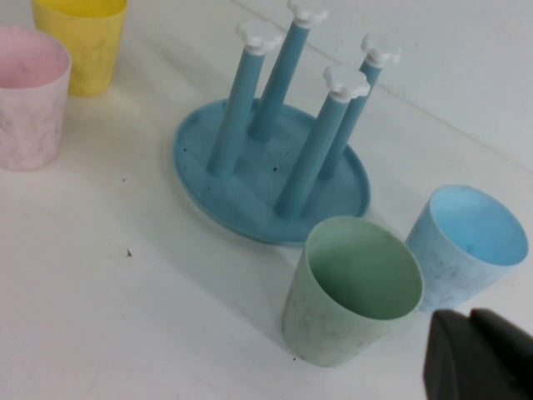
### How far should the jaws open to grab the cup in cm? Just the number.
7.1

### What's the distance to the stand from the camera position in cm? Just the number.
47.5

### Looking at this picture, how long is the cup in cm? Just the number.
10.1

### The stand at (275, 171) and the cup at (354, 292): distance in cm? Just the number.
15.8

